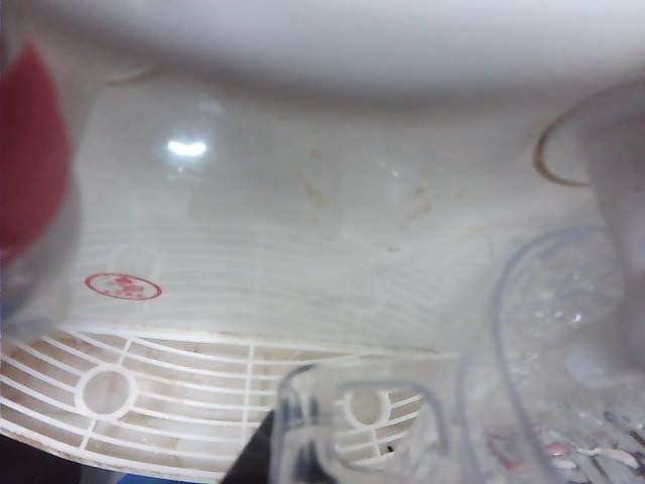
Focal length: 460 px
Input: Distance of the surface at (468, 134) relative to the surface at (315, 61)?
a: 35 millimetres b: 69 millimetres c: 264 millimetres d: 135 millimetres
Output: a
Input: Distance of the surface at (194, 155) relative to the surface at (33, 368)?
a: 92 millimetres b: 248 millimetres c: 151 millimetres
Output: c
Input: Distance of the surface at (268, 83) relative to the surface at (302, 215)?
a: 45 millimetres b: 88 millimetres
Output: a
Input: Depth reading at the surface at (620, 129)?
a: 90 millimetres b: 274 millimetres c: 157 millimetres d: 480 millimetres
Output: a
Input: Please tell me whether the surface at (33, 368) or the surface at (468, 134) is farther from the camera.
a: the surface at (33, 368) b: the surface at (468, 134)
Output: a
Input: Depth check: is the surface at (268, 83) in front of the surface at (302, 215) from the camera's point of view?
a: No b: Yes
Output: b
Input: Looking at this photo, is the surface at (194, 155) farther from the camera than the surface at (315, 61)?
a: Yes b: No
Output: a
